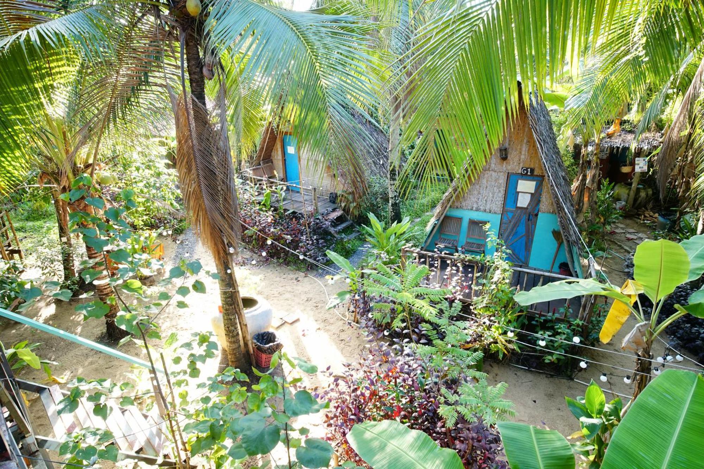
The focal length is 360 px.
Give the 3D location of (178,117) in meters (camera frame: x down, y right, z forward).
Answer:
(-1.13, -1.67, 3.47)

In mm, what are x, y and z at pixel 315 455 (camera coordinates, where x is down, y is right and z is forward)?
(929, -155, 1510)

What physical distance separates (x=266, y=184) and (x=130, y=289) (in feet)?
28.9

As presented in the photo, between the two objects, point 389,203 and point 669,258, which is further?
point 389,203

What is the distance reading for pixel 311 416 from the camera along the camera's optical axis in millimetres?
4473

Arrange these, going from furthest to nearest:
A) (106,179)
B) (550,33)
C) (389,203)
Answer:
(389,203)
(106,179)
(550,33)

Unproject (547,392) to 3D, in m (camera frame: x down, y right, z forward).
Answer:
(2.10, 2.59, 4.76)

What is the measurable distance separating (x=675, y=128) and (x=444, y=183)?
6220 millimetres

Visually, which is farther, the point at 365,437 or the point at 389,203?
the point at 389,203

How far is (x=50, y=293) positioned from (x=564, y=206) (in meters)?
6.75

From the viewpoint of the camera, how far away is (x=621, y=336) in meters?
5.93

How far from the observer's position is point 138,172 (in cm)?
887

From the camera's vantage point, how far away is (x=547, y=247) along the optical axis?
6875 millimetres

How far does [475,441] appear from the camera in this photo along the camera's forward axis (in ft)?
8.91

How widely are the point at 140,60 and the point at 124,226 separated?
2428 millimetres

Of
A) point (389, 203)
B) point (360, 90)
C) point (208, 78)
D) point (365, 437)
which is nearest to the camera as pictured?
point (365, 437)

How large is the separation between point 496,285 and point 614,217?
6.85 metres

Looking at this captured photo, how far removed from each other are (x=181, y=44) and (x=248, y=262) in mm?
6129

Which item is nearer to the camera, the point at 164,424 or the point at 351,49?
the point at 351,49

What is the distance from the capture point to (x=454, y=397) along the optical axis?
296 centimetres

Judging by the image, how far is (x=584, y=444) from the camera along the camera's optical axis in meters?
2.85

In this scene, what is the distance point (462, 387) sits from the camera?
3039 millimetres

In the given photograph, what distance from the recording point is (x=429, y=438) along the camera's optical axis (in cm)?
206
